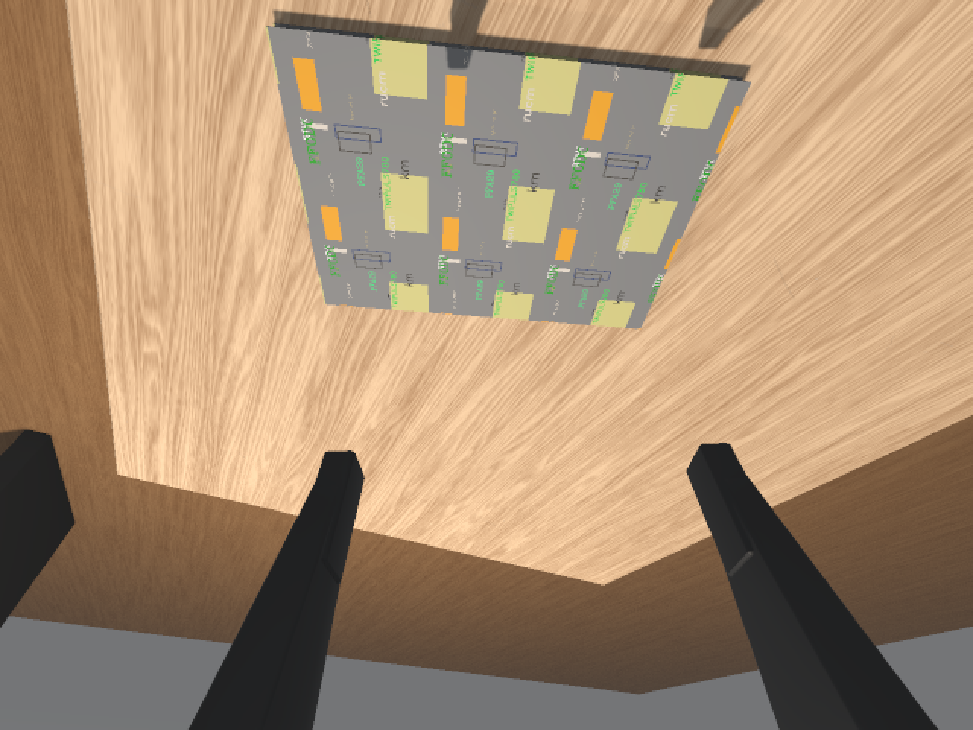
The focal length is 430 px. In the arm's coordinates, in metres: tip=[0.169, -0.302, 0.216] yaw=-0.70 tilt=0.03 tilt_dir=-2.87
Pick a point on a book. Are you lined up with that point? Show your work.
Book: at (494, 174)
Spot straight below the gripper: (509, 207)
Gap right in the image ~ -0.008 m
Gap up in the image ~ 0.017 m
Image right, in the arm's axes = (cos(yaw), sin(yaw)) = (cos(-0.70), sin(-0.70)) = (0.765, -0.644)
Image up, in the arm's axes = (-sin(yaw), cos(yaw)) = (0.644, 0.765)
Move = gap right * image right + gap up * image up = -0.008 * (0.765, -0.644) + 0.017 * (0.644, 0.765) = (0.005, 0.018) m
Goal = tip + move = (0.169, -0.302) + (0.005, 0.018) = (0.174, -0.284) m
Length of the move = sqrt(0.005**2 + 0.018**2) = 0.019 m
Lined up (within 0.02 m)? 0.019 < 0.02, so yes
